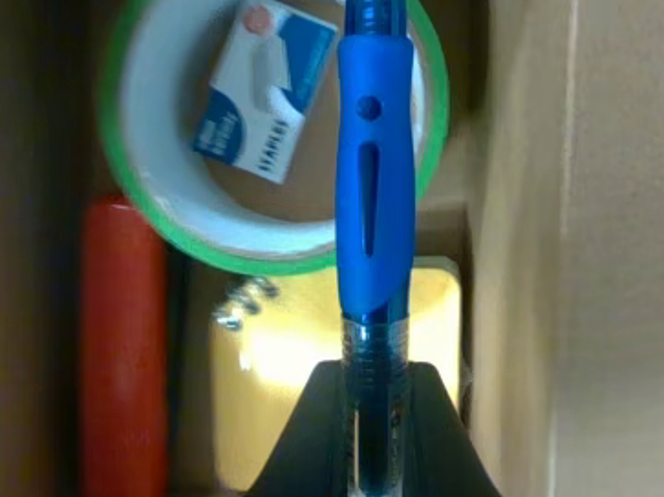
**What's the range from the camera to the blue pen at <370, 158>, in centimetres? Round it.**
8

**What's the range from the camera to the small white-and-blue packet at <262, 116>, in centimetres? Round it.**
19

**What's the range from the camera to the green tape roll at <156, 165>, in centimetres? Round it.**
16

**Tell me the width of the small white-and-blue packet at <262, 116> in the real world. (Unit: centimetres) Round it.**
3

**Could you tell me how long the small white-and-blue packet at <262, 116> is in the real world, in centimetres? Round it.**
5

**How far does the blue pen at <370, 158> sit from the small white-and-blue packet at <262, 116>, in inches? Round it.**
4

